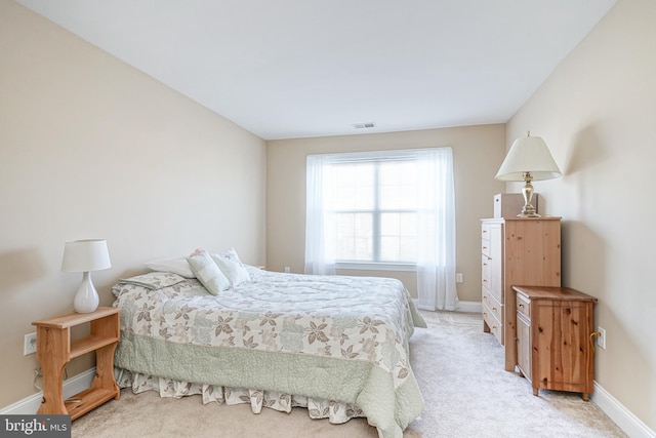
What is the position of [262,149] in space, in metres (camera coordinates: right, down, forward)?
(-1.02, -1.09, 4.91)

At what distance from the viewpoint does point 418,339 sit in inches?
126

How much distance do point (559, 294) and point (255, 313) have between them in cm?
209

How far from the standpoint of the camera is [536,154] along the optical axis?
2.39 m

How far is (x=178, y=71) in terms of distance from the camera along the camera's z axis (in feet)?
8.86

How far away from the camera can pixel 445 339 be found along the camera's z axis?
10.5 ft

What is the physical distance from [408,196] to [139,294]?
347 centimetres

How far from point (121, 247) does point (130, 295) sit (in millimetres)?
456

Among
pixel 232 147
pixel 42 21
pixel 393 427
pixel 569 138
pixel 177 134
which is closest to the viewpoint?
pixel 393 427

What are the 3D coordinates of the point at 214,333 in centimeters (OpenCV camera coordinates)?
(-74, 75, 206)

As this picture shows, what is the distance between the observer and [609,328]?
1948 millimetres

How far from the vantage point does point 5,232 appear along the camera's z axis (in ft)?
5.89

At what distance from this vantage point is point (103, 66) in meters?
2.37

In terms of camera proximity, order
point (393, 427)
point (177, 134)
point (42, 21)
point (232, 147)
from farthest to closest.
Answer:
point (232, 147), point (177, 134), point (42, 21), point (393, 427)

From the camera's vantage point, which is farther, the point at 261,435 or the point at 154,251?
the point at 154,251

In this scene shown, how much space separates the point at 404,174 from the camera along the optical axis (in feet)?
14.8

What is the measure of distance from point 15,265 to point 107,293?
2.09 feet

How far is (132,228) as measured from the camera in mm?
2604

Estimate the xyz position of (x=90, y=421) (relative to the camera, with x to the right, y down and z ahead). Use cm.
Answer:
(-142, 121, 188)

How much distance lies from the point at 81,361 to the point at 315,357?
5.55 ft

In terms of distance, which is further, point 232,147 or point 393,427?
point 232,147

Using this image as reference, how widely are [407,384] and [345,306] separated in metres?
0.64

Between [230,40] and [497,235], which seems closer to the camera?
[230,40]
